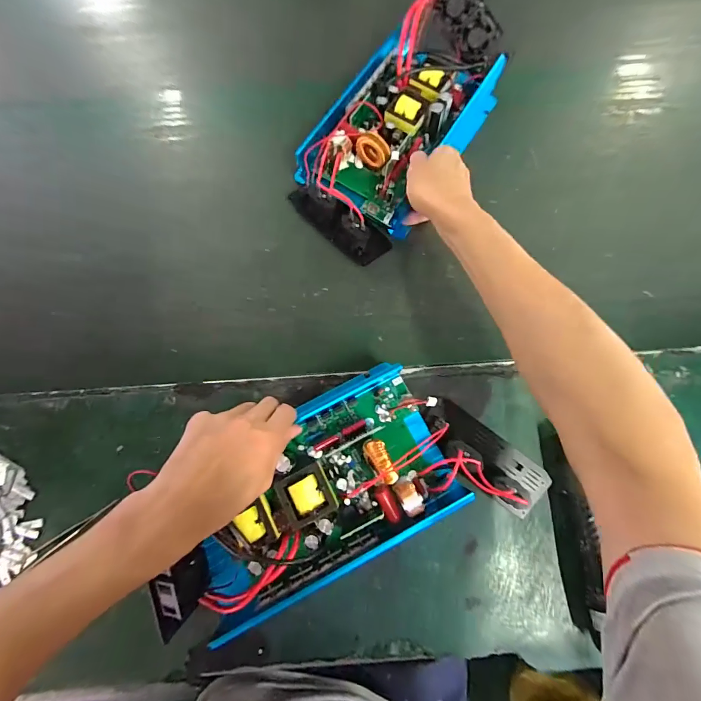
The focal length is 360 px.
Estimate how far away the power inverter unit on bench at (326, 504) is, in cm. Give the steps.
Endpoints: (158, 627), (539, 467)
Real size ~ 40.3 cm
Apparent size = sqrt((539 - 158)**2 + (627 - 467)**2) = 413 px
Distance from the camera = focal length * real size / apparent size = 360 * 40.3 / 413 = 35.1 cm
